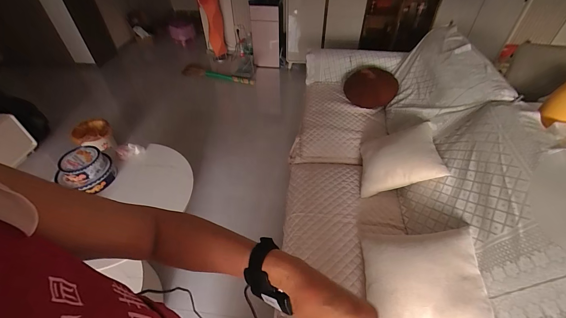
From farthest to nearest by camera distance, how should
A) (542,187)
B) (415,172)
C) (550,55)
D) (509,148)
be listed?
(550,55) → (415,172) → (509,148) → (542,187)

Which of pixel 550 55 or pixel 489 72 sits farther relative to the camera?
pixel 550 55

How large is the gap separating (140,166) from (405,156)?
1415mm

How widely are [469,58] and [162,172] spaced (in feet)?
5.83

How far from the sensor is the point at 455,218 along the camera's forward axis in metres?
1.09

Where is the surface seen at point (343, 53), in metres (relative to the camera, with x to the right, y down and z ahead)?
(0.445, -0.769, 1.971)

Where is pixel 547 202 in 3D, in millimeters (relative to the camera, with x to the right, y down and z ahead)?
(804, 133, 822)

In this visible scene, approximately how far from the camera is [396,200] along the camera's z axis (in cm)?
135.3

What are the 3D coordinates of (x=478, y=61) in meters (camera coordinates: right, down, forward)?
(0.993, -0.496, 1.373)

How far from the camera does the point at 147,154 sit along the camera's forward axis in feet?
5.13

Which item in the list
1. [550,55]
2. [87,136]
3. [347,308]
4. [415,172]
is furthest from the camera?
[87,136]

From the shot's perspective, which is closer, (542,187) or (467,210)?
(542,187)

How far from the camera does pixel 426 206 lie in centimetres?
120.0

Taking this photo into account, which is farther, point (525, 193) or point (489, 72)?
point (489, 72)

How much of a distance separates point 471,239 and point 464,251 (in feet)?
0.30

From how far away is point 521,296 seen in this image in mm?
785

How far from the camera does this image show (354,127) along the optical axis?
170.7 cm

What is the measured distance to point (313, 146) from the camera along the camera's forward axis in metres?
1.62

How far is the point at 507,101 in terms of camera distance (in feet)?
3.81

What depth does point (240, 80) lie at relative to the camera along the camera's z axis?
2.70 metres

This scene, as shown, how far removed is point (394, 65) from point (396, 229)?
4.392 ft

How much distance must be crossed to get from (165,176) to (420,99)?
1539 millimetres

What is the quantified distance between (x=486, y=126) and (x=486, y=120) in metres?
0.04
